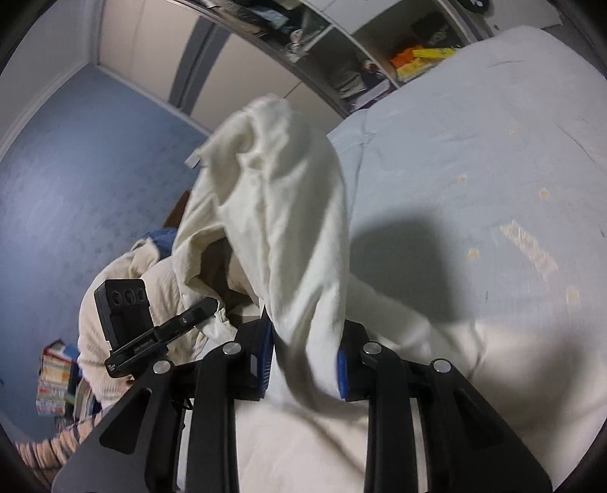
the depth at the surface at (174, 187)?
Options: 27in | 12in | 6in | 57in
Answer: 57in
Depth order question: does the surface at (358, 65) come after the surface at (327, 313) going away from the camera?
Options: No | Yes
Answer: Yes
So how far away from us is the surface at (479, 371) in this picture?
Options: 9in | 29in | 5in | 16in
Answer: 5in
